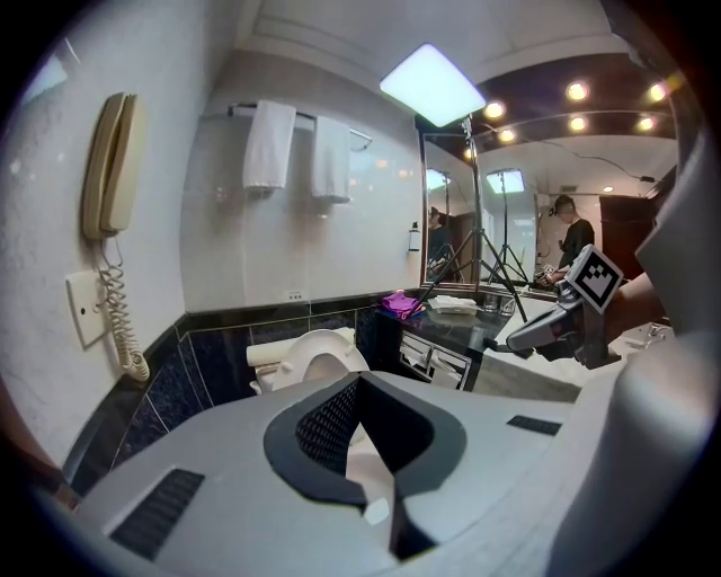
Where along the depth axis is the point at 460,163, counting from the camera, in cm? -> The point at 460,163 sits about 118.3 cm away.
So is the point at 506,289 further from the camera than 40 cm, would you say? True or false? -> True.
What's the z-distance of the point at 238,218 from the camera, in cm? -> Maybe 49.1 cm.
depth from camera for the point at 292,138
(in cm) -> Estimated at 52.6 cm.
